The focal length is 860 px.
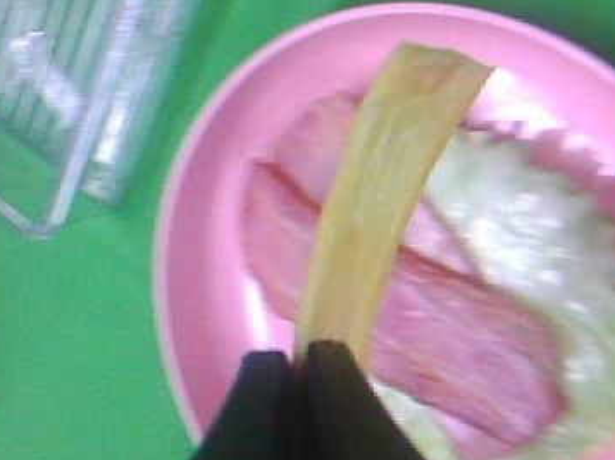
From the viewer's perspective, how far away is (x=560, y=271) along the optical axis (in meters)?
0.261

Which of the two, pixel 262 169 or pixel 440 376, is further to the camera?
pixel 262 169

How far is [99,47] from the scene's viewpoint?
366mm

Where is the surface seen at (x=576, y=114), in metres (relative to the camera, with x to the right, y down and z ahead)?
(0.085, -0.037, 0.276)

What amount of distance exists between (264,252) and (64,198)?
0.085 m

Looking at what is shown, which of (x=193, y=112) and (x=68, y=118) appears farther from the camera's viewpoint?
(x=68, y=118)

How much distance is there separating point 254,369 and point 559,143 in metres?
0.198

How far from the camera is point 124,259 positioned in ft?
1.236

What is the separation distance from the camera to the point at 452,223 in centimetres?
27.6

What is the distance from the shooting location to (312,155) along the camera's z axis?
11.54 inches

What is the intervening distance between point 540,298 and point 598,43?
3.34 inches

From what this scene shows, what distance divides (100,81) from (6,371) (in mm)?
154

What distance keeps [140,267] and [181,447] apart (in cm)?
7.9

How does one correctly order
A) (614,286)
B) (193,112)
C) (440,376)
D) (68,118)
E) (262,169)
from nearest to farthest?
(614,286), (440,376), (262,169), (193,112), (68,118)

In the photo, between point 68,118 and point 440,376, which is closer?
point 440,376

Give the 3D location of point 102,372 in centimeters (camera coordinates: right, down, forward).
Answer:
(-9.3, 6.4, 39.1)

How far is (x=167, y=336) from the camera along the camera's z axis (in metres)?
0.328

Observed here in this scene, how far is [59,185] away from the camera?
0.325 meters

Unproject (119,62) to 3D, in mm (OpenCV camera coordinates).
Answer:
(-80, -71, 361)

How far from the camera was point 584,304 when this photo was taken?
0.849 feet

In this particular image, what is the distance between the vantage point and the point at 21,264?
40.7 cm

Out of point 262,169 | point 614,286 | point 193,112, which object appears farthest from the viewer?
point 193,112

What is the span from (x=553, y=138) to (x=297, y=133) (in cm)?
8.5
